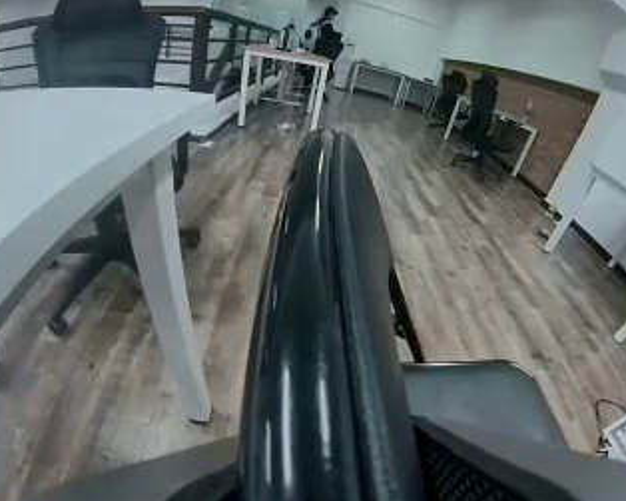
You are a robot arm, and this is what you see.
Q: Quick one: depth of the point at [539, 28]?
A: About 313 cm.
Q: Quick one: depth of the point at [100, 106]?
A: About 28 cm.
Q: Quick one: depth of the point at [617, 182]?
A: About 136 cm.
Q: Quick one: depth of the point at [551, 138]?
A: About 302 cm.
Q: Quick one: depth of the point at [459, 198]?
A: About 246 cm.
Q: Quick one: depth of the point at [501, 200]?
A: About 271 cm.
